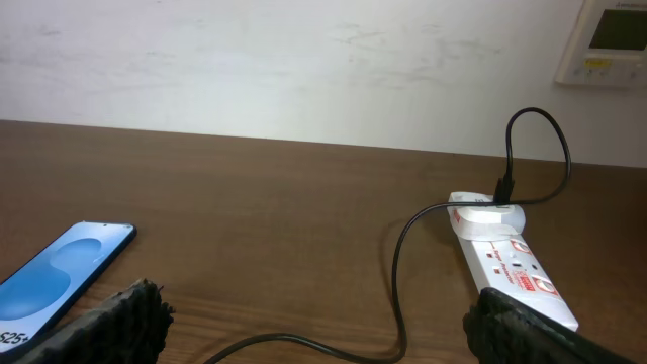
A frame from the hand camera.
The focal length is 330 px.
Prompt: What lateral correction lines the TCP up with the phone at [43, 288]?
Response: Should be 24.8 centimeters left.

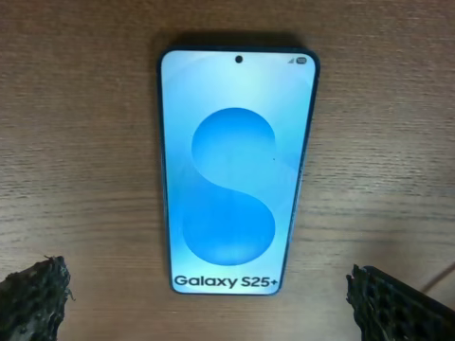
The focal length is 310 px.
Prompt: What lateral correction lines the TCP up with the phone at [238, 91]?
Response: Should be 1.2 centimeters right.

